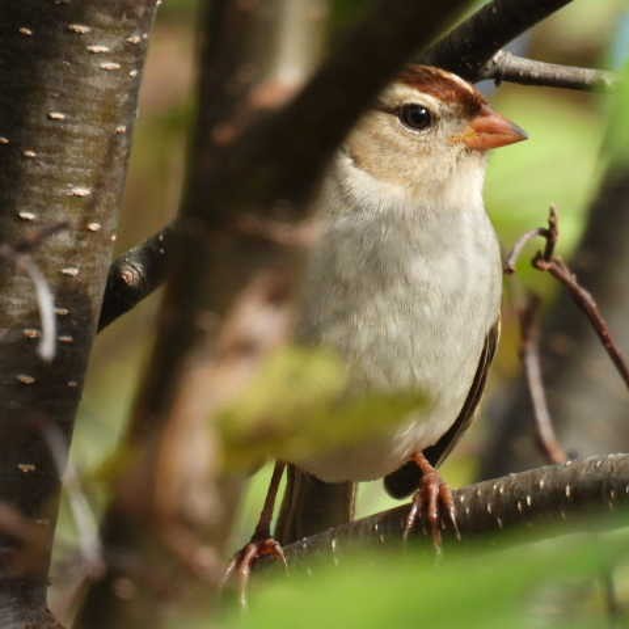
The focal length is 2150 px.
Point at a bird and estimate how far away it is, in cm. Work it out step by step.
Location: (399, 300)
Endpoints: (347, 520), (446, 72)
Span in the image = sqrt((446 - 347)**2 + (520 - 72)**2) = 459 px
True span ~ 10.5 cm
Distance from the camera = focal length * true span / span in the image = 2150 * 10.5 / 459 = 49.2 cm
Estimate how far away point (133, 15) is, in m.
0.360
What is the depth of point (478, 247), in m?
0.493
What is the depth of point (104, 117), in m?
0.361
